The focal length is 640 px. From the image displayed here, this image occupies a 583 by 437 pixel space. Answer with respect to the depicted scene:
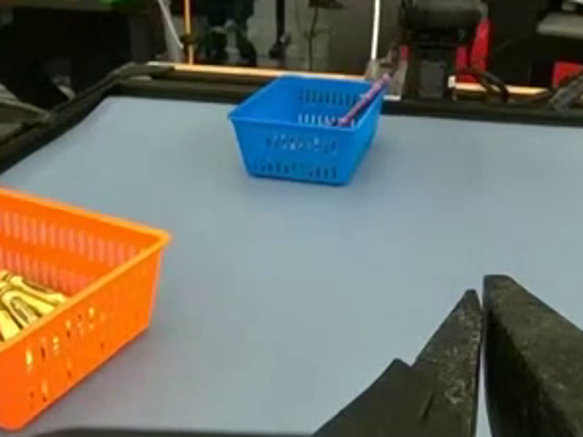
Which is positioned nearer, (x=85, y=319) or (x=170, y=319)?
(x=85, y=319)

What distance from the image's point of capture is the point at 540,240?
0.46m

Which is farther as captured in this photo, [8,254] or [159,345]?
[8,254]

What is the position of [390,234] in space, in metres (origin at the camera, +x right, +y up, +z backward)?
(0.074, -0.012, -0.475)

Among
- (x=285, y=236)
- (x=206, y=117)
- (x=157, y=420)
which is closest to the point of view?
(x=157, y=420)

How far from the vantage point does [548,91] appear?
2.319ft

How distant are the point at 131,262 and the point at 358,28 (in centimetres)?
90.0

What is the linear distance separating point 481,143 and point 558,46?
1.442 feet

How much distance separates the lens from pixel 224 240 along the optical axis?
470mm

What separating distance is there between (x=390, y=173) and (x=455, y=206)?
8.5 cm

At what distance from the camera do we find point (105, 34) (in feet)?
7.67

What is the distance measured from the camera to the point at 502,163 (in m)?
0.60

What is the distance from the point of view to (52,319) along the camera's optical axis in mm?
302

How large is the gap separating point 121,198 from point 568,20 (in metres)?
0.80

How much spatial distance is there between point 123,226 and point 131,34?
2.02 meters

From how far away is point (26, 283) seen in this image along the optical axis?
403mm

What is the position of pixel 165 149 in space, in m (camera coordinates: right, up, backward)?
(-0.115, 0.066, -0.628)

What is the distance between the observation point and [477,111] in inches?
27.82

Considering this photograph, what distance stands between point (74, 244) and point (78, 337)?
81mm

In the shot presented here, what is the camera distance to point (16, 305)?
1.255ft

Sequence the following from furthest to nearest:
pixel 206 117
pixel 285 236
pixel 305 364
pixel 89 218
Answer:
pixel 206 117 > pixel 285 236 > pixel 89 218 > pixel 305 364

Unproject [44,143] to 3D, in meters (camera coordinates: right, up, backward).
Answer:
(-0.224, 0.071, -0.639)

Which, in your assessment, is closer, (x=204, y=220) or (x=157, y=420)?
(x=157, y=420)
